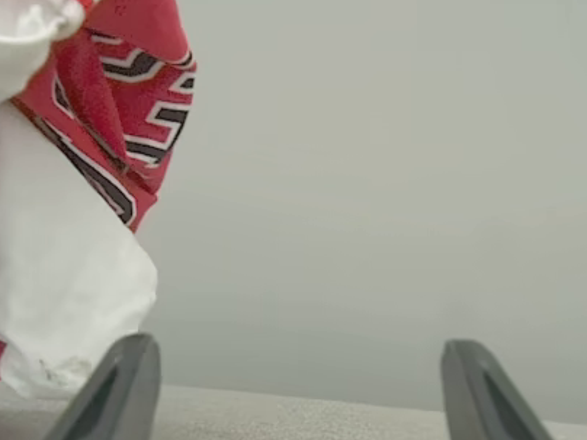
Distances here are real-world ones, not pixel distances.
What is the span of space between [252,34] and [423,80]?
0.444ft

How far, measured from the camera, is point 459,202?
1.814ft

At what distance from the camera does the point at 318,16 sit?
1.776 feet

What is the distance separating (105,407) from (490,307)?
0.513 m

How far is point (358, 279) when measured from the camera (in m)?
0.599

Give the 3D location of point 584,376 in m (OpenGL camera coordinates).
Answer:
(0.232, -0.126, -0.564)

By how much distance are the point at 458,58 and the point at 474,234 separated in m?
0.132

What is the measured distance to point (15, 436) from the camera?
1.226ft

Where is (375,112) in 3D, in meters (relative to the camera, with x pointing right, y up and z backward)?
(0.061, 0.079, -0.551)

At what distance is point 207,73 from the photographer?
580mm

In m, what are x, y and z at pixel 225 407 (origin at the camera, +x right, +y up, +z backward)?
(-0.040, -0.111, -0.413)

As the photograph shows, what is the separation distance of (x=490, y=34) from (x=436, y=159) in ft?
0.311

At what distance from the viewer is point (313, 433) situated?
38.1 cm

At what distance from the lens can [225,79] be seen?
57.9cm

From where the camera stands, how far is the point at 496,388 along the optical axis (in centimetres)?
9.5

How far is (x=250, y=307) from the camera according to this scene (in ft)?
2.098

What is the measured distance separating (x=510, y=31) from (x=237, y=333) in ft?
1.119
